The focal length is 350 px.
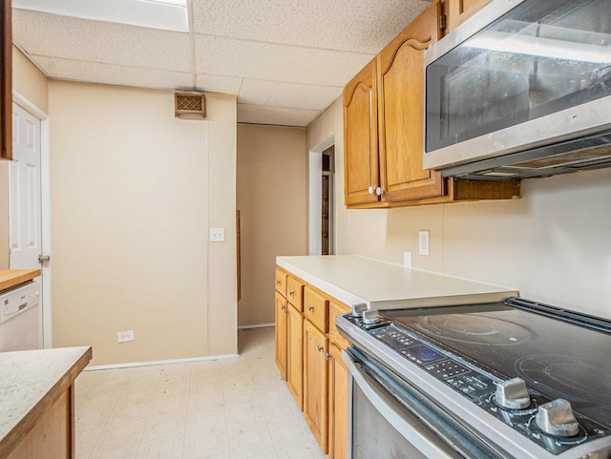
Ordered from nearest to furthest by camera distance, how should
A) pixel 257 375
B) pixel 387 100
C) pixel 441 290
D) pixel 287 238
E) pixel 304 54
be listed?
pixel 441 290 → pixel 387 100 → pixel 304 54 → pixel 257 375 → pixel 287 238

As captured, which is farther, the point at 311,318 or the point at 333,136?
the point at 333,136

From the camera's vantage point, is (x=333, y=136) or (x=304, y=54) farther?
(x=333, y=136)

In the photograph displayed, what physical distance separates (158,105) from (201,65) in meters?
0.70

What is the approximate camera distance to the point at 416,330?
1.02 meters

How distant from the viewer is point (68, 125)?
2.73 metres

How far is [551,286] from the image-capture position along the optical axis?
121 centimetres

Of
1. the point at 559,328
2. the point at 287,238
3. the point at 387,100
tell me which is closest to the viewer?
the point at 559,328

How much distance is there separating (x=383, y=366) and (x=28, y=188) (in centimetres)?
273

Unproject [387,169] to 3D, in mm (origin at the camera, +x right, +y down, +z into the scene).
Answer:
(391, -288, 1691)

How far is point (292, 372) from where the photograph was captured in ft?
7.31

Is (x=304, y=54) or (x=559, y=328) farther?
(x=304, y=54)

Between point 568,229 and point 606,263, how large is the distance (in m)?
0.15

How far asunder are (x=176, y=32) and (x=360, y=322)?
6.23 feet

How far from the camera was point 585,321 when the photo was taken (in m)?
1.04

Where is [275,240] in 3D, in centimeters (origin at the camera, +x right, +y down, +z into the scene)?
(-34, 13, 396)

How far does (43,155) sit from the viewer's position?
2670 mm

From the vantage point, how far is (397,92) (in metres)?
1.57

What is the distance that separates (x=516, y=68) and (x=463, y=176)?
1.36 ft

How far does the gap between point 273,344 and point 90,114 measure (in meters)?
2.52

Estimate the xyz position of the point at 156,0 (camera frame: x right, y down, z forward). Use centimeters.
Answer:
(-79, -121, 187)

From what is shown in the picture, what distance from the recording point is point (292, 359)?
7.27 feet

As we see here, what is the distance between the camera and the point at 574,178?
44.6 inches
